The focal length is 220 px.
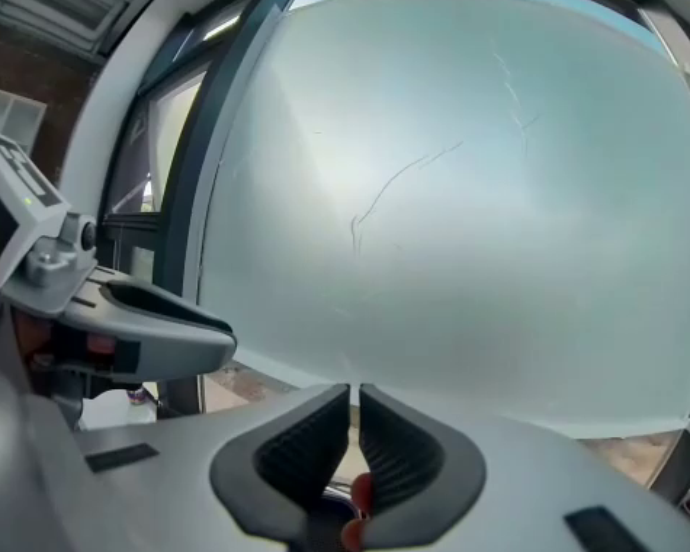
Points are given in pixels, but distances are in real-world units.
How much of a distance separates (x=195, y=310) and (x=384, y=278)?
336 mm

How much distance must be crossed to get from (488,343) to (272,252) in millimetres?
508

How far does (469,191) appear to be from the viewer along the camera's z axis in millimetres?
367

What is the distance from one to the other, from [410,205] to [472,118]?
0.242m

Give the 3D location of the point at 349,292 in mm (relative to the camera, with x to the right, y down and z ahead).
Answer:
(9, 34, 447)

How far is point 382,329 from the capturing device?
0.422 m

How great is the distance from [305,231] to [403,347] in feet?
1.060

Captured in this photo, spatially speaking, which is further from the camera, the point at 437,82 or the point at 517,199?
the point at 437,82

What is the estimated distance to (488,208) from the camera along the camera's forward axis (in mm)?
355

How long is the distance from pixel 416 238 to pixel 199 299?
2.116 feet

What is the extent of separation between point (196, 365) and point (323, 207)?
0.420 meters

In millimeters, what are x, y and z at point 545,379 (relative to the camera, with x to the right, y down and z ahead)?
(392, 205, 310)

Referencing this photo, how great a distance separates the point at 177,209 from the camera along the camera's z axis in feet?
1.655

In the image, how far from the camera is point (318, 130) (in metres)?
0.479

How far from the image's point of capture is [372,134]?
0.433 metres

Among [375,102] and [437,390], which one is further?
[375,102]

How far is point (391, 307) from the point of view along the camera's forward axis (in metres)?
0.417

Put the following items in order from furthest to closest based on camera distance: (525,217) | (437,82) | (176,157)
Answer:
(176,157), (437,82), (525,217)

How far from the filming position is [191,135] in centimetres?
48.5

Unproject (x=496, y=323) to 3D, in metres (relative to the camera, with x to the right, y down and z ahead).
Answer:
(0.279, 0.087, 0.350)

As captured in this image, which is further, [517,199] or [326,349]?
[326,349]

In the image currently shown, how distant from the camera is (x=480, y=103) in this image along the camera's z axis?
351 millimetres

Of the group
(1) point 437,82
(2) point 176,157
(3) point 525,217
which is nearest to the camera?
(3) point 525,217
